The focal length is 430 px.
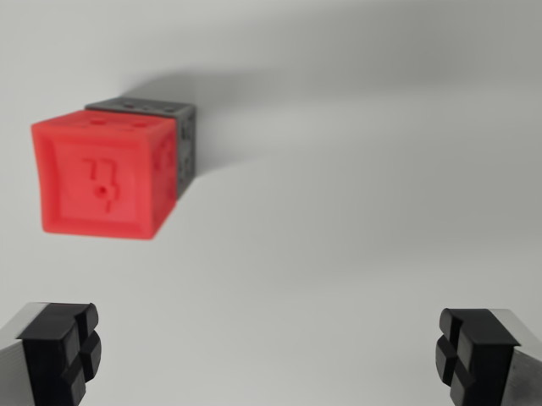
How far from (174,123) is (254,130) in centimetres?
7.0

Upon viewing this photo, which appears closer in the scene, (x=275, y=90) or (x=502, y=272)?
(x=275, y=90)

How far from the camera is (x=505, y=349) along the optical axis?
0.090 meters

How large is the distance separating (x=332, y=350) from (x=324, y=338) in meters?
0.013

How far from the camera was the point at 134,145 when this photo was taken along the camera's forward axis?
199 mm

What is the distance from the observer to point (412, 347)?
1.148 ft

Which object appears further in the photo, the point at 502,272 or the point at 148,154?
the point at 502,272

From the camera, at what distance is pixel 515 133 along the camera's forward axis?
0.296 meters

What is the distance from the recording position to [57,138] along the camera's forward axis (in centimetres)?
19.8

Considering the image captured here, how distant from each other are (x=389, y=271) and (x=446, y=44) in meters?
0.165

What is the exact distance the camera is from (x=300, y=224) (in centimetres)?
32.0

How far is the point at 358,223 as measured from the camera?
31.9 cm

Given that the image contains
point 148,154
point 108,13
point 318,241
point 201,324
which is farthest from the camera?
point 201,324

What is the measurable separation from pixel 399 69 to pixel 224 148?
0.129 m

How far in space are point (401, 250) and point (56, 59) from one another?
0.277 meters

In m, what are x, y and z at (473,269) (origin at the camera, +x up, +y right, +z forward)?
(-0.049, 0.149, 0.328)

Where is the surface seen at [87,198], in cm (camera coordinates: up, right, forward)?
(0.3, -9.2, 20.8)

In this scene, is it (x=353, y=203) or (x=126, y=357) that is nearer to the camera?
(x=353, y=203)

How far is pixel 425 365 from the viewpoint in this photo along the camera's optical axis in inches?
13.98

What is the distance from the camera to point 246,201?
315 millimetres

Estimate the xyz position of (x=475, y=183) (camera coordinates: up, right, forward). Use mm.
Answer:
(15, 141, 307)

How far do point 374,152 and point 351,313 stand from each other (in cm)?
13.0

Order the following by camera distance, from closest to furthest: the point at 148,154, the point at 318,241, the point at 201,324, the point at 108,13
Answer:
the point at 148,154
the point at 108,13
the point at 318,241
the point at 201,324
